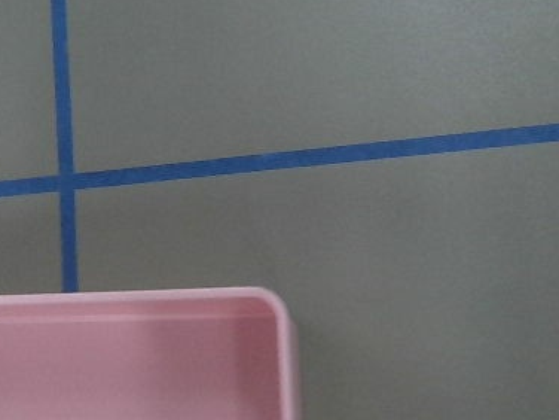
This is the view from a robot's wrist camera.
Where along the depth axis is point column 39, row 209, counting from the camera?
421mm
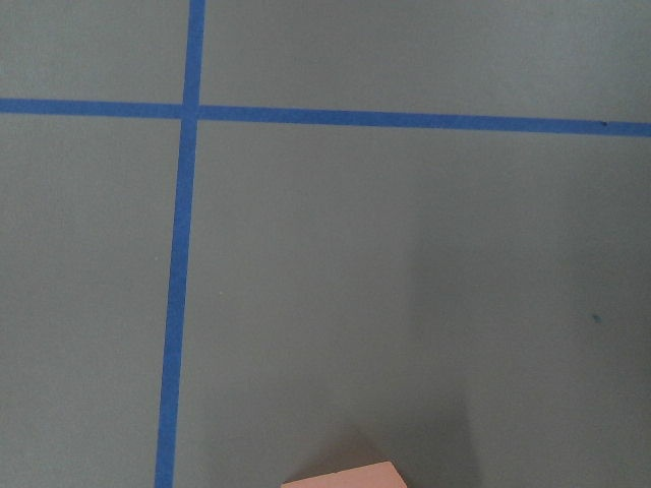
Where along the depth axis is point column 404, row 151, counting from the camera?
316mm
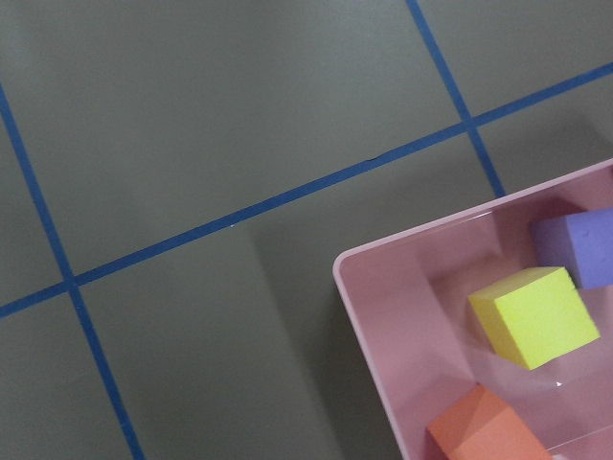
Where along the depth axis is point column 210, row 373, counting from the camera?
408mm
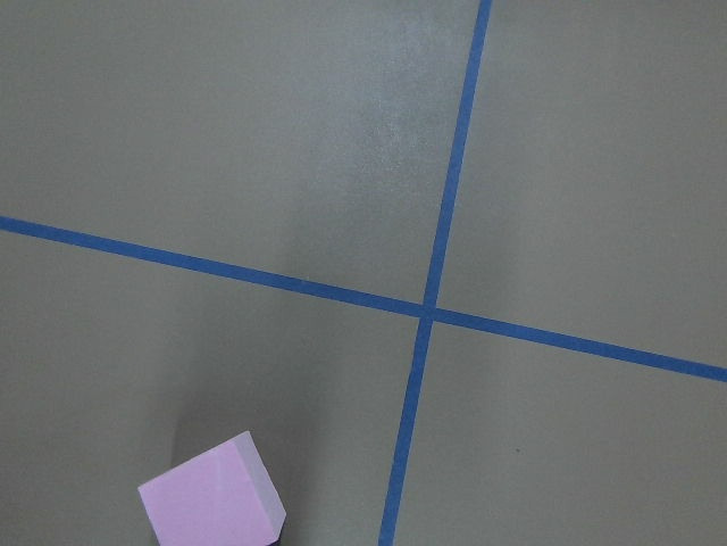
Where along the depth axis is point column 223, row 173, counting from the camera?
406mm
